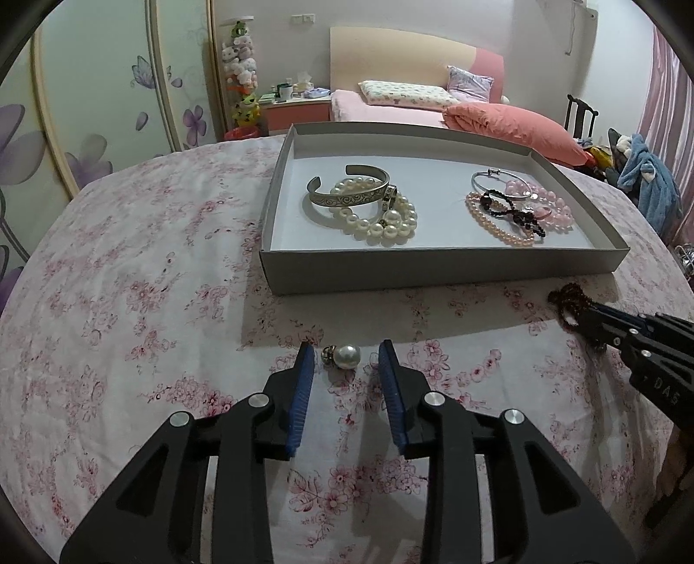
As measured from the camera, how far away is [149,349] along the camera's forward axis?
4.84 inches

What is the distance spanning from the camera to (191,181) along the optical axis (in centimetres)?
24.5

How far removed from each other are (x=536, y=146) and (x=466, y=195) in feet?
3.80

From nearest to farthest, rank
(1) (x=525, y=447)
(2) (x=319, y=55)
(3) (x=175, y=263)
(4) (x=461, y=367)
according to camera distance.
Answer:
(1) (x=525, y=447)
(4) (x=461, y=367)
(3) (x=175, y=263)
(2) (x=319, y=55)

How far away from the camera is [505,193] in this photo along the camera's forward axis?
23.3 centimetres

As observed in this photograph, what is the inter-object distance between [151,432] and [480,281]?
8.27 inches

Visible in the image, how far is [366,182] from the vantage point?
0.22m

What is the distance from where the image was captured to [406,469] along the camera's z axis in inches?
3.70

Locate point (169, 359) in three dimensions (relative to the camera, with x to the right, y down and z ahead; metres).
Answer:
(-0.098, 0.043, 0.121)

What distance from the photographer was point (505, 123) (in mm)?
887

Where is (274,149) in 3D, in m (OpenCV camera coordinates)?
(-0.087, -0.160, 0.287)

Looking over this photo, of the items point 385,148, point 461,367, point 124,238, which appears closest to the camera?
point 461,367

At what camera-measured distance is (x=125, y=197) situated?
9.29 inches

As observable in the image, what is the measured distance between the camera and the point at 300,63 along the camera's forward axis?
1.50 m

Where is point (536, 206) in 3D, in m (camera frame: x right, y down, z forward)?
(0.205, -0.081, 0.228)

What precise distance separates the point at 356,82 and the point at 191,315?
83.97 inches

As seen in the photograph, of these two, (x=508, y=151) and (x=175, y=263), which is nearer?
(x=175, y=263)

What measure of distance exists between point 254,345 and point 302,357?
4.1cm

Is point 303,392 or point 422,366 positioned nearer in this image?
point 303,392

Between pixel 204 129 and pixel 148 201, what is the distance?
1.74 metres

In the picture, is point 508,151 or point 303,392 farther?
point 508,151

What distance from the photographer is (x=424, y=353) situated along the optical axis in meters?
0.13

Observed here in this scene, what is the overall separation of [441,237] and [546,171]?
239 mm
